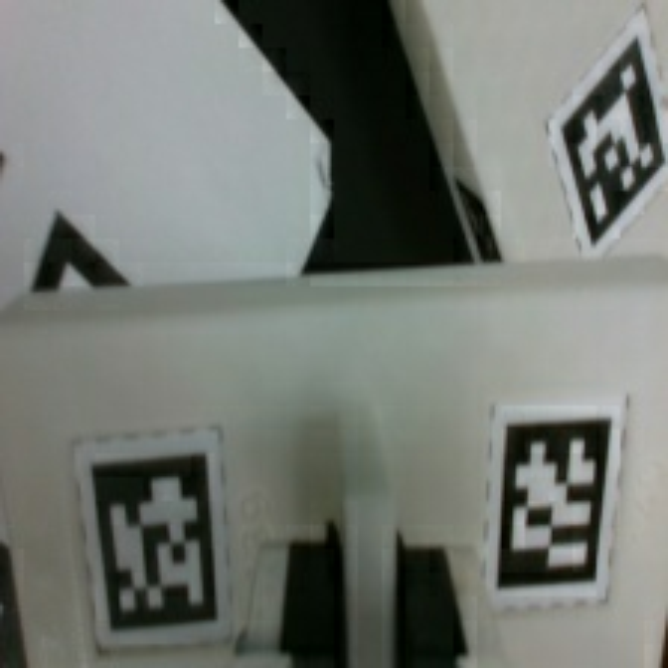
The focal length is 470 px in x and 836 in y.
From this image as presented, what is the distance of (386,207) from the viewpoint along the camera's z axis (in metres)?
0.140

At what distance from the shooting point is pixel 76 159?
0.126m

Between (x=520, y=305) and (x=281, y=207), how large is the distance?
7.7cm

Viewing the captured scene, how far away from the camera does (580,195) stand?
0.114 m

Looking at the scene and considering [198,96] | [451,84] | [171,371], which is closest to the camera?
[171,371]

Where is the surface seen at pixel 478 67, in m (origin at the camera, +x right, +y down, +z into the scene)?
(0.031, -0.033, 0.105)

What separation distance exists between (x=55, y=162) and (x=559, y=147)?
0.420 ft

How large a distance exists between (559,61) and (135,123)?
0.106 meters

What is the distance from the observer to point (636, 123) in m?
0.112

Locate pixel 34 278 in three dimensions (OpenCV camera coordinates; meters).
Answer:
(-0.084, -0.008, 0.131)

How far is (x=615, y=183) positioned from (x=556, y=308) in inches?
2.06

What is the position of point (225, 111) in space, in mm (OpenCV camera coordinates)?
(-31, -33, 129)

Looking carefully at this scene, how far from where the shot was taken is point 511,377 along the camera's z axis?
78 millimetres

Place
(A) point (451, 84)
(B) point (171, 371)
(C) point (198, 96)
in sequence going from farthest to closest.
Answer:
(C) point (198, 96), (A) point (451, 84), (B) point (171, 371)

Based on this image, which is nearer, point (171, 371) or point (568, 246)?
point (171, 371)

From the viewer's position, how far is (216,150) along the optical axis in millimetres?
131

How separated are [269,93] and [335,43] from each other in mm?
20

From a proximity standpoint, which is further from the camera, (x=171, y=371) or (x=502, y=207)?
(x=502, y=207)

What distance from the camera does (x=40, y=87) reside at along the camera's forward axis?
12.2cm

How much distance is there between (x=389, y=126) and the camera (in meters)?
0.136

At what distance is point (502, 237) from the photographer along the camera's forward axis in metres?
0.114

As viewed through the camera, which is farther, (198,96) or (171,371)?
(198,96)
